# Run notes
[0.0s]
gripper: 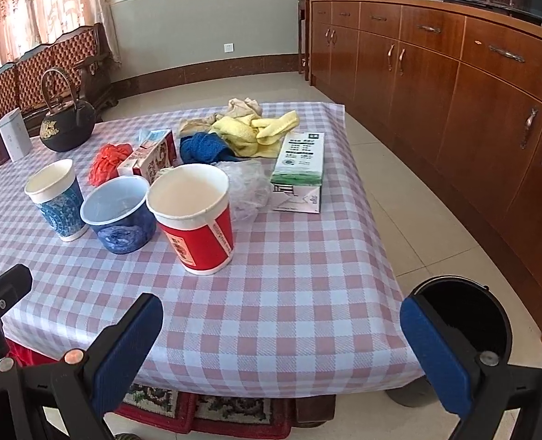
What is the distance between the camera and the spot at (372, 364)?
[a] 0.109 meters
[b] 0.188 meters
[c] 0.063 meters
b
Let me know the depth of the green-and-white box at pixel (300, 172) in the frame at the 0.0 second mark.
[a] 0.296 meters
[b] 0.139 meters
a
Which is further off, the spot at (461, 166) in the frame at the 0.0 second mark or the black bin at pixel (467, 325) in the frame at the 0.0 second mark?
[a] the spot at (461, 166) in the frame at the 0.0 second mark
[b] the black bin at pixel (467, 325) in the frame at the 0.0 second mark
a
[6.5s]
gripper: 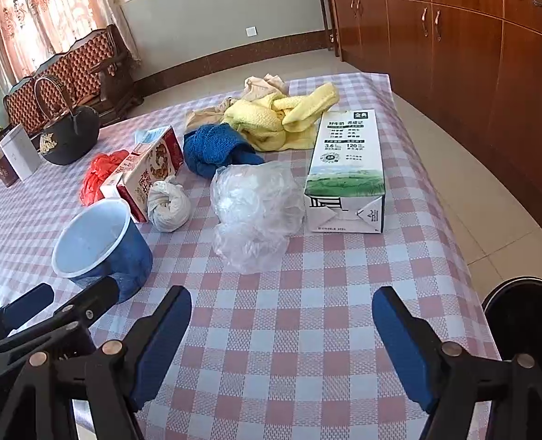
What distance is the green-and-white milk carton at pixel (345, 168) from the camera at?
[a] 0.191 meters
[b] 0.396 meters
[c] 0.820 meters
a
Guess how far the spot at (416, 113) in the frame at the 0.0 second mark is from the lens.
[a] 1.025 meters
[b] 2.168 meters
a
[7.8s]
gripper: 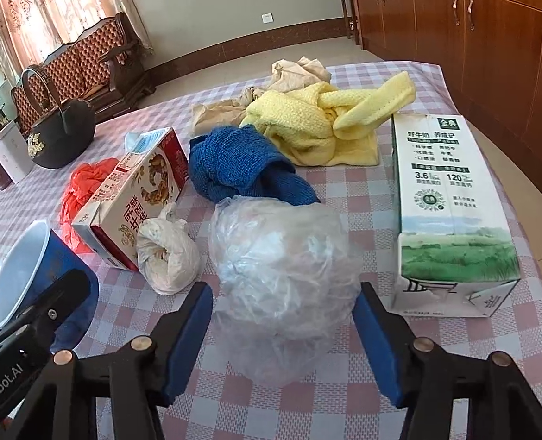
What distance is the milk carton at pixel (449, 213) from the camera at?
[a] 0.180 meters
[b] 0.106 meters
b
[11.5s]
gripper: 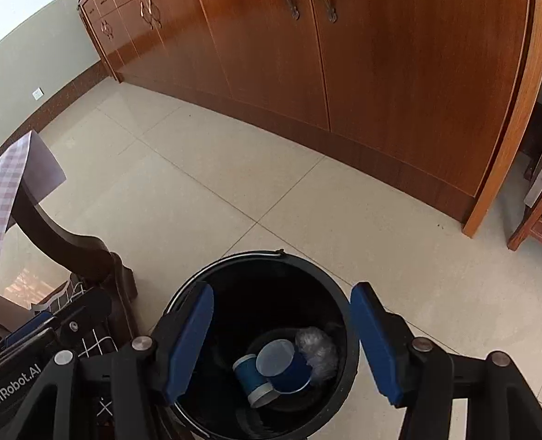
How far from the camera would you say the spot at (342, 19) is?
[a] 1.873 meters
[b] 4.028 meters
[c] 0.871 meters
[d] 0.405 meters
d
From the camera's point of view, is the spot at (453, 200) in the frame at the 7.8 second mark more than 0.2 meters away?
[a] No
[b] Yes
a
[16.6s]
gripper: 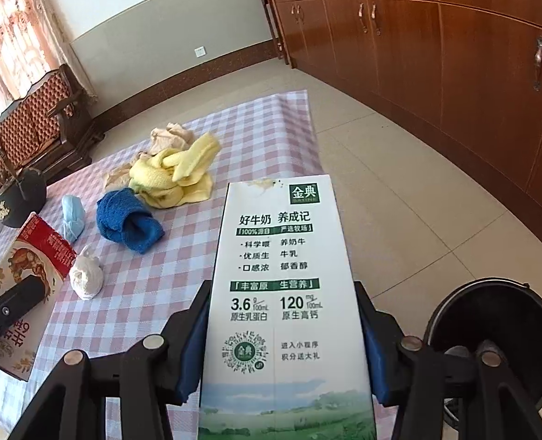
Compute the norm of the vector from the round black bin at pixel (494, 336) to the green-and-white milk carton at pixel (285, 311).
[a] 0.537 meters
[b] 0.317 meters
a
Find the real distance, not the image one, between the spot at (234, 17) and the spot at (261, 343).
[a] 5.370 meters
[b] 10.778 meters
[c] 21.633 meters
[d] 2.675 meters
d
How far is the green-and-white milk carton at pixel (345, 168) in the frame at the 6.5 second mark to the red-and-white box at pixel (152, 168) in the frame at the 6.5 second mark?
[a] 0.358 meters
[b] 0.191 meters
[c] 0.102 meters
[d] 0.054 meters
b
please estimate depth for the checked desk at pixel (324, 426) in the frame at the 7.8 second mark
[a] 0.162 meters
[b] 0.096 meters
b
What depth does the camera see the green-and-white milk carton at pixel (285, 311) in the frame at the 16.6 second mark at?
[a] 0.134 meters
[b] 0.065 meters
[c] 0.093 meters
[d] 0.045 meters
c
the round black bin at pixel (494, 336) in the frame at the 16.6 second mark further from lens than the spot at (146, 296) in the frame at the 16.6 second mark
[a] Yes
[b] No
a
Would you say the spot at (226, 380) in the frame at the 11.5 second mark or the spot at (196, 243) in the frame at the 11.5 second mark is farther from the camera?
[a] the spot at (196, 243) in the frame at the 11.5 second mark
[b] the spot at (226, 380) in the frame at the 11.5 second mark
a
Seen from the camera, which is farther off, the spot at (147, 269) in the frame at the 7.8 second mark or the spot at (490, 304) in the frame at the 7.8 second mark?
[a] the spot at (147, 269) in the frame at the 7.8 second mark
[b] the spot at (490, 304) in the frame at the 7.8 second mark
a
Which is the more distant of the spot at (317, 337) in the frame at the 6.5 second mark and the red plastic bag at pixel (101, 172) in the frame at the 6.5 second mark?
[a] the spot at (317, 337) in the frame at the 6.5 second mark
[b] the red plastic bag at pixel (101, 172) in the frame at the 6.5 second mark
b
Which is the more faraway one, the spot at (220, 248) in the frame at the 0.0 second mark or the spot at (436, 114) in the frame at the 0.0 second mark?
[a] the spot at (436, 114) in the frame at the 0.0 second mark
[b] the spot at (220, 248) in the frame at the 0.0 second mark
a
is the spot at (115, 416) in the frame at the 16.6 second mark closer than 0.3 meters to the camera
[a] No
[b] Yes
b
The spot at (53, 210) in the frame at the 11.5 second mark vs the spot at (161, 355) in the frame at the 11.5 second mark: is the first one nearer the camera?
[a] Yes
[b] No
b
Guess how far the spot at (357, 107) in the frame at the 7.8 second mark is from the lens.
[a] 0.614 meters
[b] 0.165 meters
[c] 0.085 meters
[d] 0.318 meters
b
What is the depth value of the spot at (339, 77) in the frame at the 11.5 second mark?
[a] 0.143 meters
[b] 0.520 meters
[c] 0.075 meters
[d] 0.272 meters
b
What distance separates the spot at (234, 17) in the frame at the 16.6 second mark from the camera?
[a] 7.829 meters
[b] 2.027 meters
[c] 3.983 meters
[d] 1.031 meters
b
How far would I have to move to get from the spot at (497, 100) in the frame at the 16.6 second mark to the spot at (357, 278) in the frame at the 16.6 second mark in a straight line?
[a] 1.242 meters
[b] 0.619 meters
b
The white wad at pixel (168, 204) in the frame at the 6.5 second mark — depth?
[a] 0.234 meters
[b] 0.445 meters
a
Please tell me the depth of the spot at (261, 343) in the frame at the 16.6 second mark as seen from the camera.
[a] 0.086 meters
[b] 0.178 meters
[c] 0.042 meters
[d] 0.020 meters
a
